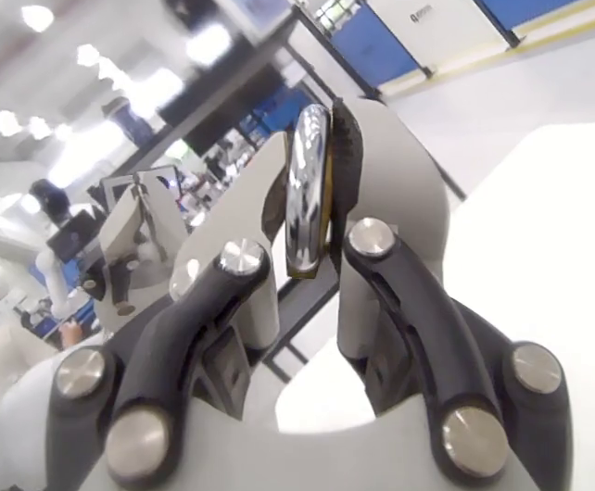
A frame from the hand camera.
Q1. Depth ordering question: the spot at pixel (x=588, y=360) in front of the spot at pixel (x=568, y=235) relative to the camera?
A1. Yes

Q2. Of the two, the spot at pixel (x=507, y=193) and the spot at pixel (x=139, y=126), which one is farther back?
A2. Farther: the spot at pixel (x=139, y=126)

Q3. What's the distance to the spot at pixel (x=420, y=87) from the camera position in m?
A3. Roughly 4.15 metres from the viewpoint.

